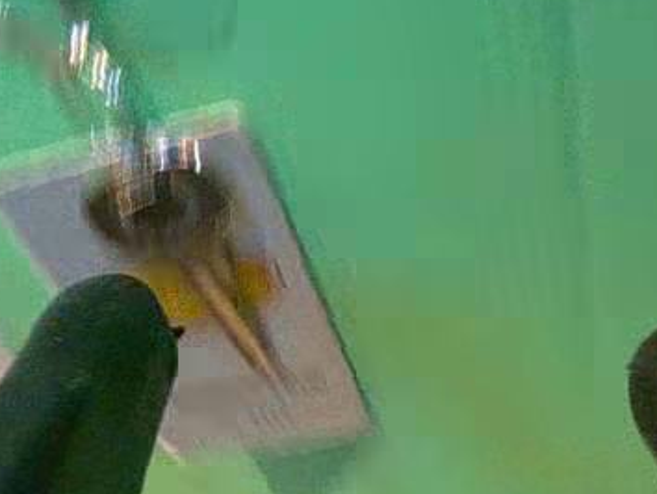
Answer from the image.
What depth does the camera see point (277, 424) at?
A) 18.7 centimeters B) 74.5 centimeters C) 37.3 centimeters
A
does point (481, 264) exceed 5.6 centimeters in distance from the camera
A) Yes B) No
A
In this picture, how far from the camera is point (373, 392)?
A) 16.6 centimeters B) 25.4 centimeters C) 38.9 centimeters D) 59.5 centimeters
A
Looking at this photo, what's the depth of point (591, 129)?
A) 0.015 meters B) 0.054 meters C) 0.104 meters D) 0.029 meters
C
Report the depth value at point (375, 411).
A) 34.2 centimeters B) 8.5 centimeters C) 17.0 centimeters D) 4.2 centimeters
C
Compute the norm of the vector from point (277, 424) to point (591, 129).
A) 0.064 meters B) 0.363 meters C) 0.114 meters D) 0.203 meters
C
